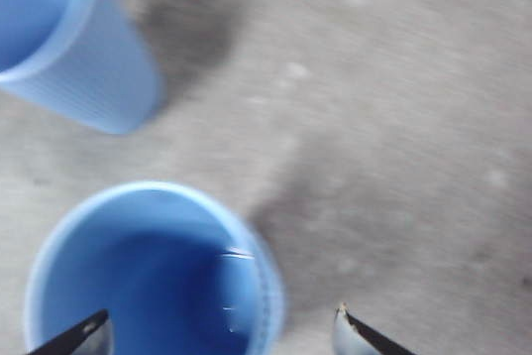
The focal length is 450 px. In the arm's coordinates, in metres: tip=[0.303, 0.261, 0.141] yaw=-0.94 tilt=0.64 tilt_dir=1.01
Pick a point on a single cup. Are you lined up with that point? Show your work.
Single cup: at (47, 59)
Going straight down, the gripper lands at: (279, 327)
Offset right in the picture ≈ -0.086 m
Offset up in the picture ≈ 0.114 m
Picture right, in the arm's axes = (cos(yaw), sin(yaw)) = (cos(-0.94), sin(-0.94)) = (0.590, -0.808)
Picture up, in the arm's axes = (-sin(yaw), cos(yaw)) = (0.808, 0.590)
Move = offset right · picture right + offset up · picture up = -0.086 · (0.590, -0.808) + 0.114 · (0.808, 0.590) = (0.041, 0.137) m
Goal = tip + move = (0.303, 0.261) + (0.041, 0.137) = (0.344, 0.398) m
Length of the move = √(0.041² + 0.137²) = 0.143 m
Lined up (within 0.02 m)? 0.143 ≥ 0.02, so no
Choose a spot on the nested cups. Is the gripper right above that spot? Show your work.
Nested cups: at (145, 297)
Going straight down, the gripper lands at: (279, 327)
Offset right in the picture ≈ -0.053 m
Offset up in the picture ≈ 0.011 m
Picture right, in the arm's axes = (cos(yaw), sin(yaw)) = (cos(-0.94), sin(-0.94)) = (0.590, -0.808)
Picture up, in the arm's axes = (-sin(yaw), cos(yaw)) = (0.808, 0.590)
Move = offset right · picture right + offset up · picture up = -0.053 · (0.590, -0.808) + 0.011 · (0.808, 0.590) = (-0.022, 0.049) m
Goal = tip + move = (0.303, 0.261) + (-0.022, 0.049) = (0.281, 0.310) m
Length of the move = √((-0.022)² + 0.049²) = 0.054 m
Lined up (within 0.02 m)? 0.054 ≥ 0.02, so no
